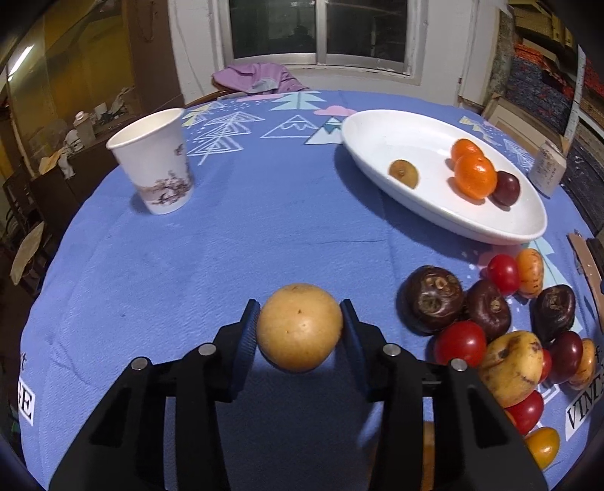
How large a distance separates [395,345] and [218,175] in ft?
0.731

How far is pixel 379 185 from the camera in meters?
0.171

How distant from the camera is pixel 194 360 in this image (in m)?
0.070

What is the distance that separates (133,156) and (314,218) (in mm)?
154

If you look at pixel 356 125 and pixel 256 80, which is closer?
pixel 356 125

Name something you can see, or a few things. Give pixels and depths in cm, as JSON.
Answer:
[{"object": "paper cup", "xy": [157, 161], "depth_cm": 15.0}, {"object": "oval white dish", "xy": [378, 128], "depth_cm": 25.5}, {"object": "blue cloth", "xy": [227, 246], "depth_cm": 16.3}]

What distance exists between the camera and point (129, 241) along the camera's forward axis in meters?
0.166

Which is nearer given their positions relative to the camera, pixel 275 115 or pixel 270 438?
pixel 270 438

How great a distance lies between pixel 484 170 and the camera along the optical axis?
6.19 inches

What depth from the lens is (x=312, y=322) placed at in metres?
0.095

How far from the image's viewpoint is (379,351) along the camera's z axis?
7.7 centimetres

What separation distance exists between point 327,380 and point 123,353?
0.126 metres

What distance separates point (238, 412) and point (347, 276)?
0.340 feet

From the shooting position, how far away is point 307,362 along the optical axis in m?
0.094

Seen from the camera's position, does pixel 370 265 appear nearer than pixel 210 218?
Yes

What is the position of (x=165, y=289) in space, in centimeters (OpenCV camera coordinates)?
(-9.1, 2.7, 13.8)

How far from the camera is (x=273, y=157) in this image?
243 millimetres

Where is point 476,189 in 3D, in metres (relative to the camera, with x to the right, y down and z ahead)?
(0.169, -0.057, 0.168)
